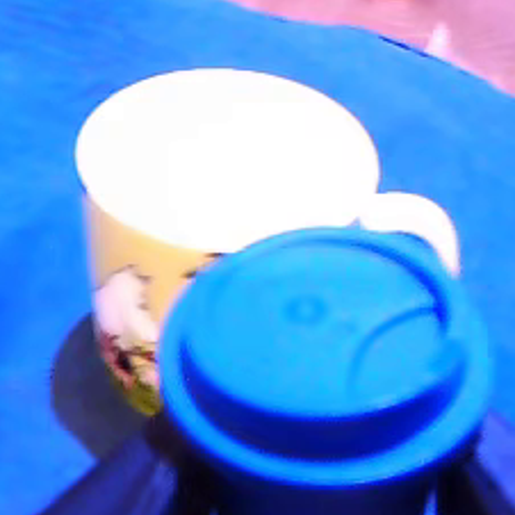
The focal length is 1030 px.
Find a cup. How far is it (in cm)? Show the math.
Pixel: (327, 358)
Endpoints: (210, 471), (490, 361)
Size in the image = sqrt((490 - 210)^2 + (471 - 361)^2) = 301 px
Actual size ≈ 3.0 cm
Depth = focal length * actual size / size in the image = 1030 * 3.0 / 301 = 10.3 cm
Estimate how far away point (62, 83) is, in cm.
41.9
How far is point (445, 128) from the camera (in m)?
0.401
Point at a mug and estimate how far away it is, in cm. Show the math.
Pixel: (201, 162)
Endpoints: (91, 273), (372, 142)
Size in the image = sqrt((372 - 91)^2 + (273 - 142)^2) = 310 px
Actual size ≈ 8.7 cm
Depth = focal length * actual size / size in the image = 1030 * 8.7 / 310 = 28.9 cm
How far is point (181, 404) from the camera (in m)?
0.100
